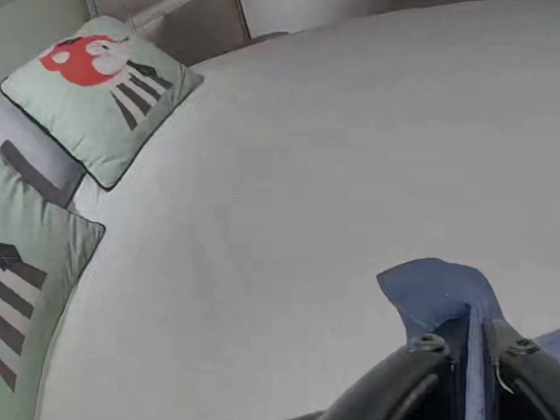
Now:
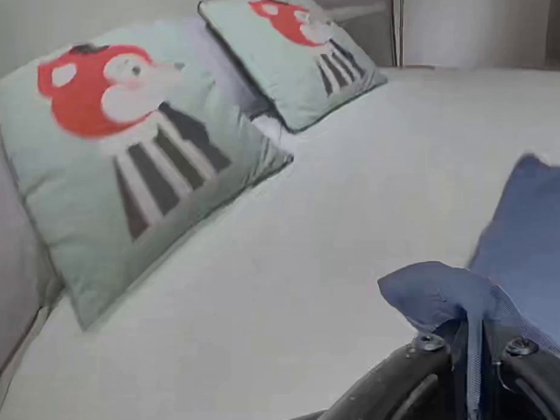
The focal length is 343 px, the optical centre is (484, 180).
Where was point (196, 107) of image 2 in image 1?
[2, 229]
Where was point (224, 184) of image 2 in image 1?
[49, 298]
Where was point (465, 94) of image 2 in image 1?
[274, 75]
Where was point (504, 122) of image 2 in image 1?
[302, 109]
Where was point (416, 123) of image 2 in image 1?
[212, 138]
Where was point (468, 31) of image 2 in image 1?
out of view
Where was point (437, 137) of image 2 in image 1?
[227, 155]
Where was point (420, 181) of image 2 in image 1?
[198, 235]
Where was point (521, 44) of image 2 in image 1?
out of view
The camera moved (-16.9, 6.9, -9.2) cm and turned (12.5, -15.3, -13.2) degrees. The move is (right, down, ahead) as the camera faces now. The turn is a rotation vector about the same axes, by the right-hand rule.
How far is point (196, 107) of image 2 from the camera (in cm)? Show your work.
Match in image 1: (2, 229)
Lens distortion: too large to triangulate
Depth by eye ≈ 36.8 cm
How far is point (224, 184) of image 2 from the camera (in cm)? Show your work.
Match in image 1: (49, 298)
Lens distortion: too large to triangulate
Depth by eye ≈ 37.9 cm
